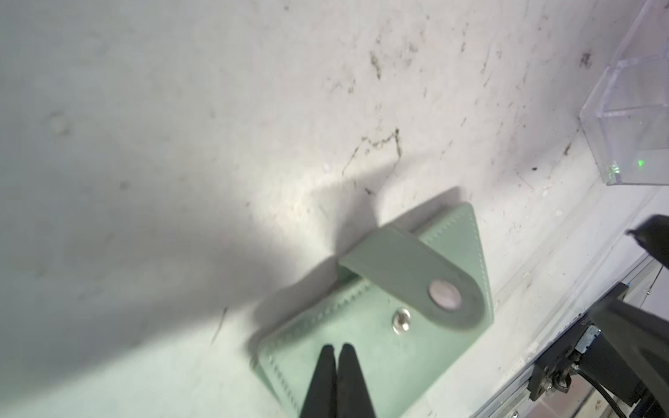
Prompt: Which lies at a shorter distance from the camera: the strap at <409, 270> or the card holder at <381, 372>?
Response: the strap

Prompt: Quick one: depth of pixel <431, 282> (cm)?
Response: 9.8 centimeters

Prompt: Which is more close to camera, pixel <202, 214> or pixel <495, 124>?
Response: pixel <202, 214>

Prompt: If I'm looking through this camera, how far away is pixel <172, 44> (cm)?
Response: 5.9 centimeters

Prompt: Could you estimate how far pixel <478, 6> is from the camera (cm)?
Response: 9.2 centimeters

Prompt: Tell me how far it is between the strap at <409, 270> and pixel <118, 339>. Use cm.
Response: 8.4 centimeters

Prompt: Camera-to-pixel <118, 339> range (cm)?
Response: 8.0 centimeters

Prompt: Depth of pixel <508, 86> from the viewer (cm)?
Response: 11.4 centimeters

